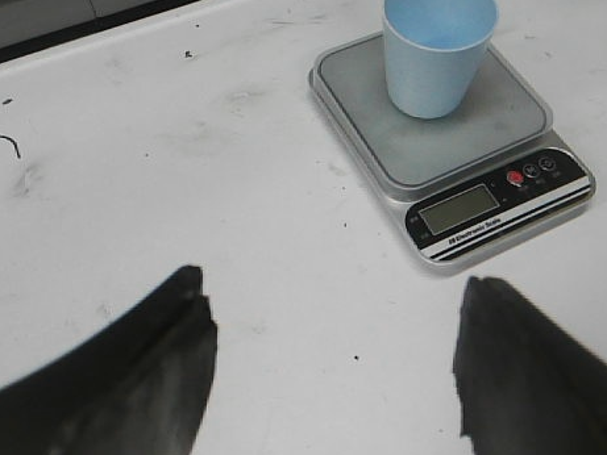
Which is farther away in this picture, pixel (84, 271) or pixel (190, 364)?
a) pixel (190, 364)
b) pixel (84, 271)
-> b
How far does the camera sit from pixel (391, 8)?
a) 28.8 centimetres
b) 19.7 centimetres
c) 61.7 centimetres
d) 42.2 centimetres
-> d
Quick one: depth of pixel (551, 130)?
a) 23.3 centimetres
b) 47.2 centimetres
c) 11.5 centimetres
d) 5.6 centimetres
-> b
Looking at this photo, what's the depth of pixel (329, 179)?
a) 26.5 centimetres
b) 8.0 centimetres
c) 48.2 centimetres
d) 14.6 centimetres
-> c
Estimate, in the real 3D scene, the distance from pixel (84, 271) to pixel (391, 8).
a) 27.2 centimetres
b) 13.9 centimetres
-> a
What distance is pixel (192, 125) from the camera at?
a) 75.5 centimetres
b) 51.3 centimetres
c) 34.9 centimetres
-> b
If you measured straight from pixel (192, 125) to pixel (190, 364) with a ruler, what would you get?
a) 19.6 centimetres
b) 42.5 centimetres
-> b
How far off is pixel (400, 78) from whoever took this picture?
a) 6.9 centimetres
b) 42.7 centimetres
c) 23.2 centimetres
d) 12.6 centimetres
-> b
